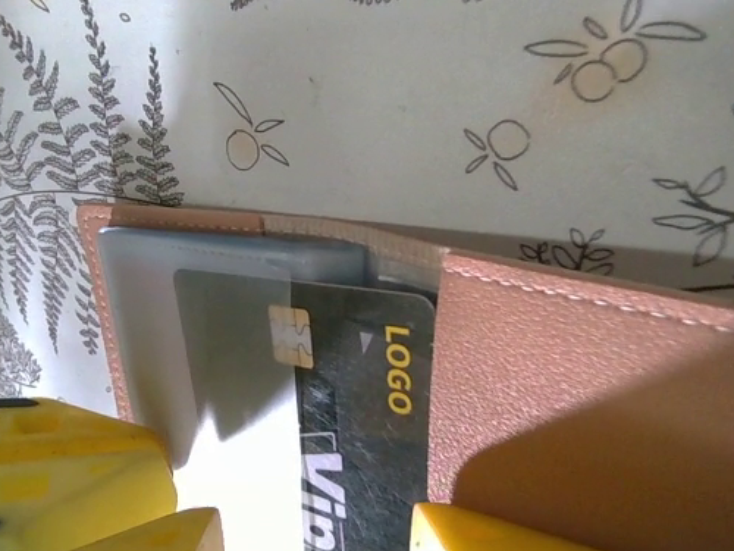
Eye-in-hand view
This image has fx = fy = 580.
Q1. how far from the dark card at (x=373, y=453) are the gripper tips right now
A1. 1.6 cm.

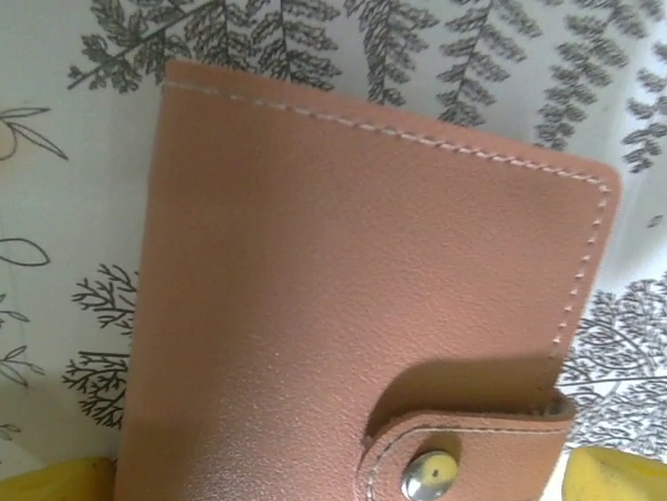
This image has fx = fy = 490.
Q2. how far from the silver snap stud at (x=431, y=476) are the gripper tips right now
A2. 2.2 cm.

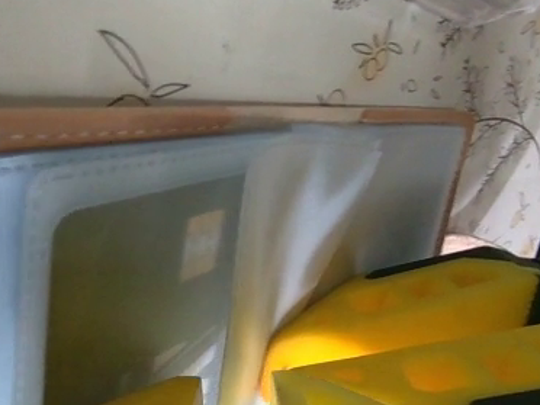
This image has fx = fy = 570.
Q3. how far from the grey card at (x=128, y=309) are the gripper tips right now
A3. 2.4 cm.

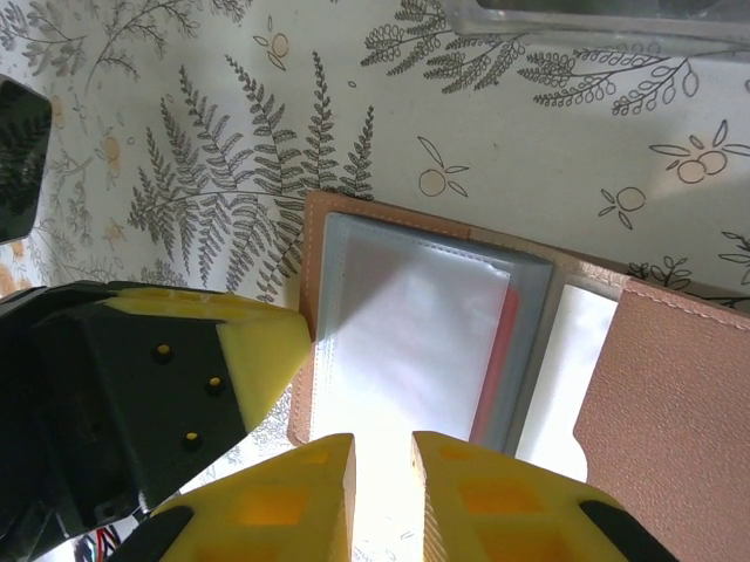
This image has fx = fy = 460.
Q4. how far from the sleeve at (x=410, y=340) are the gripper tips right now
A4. 4.6 cm.

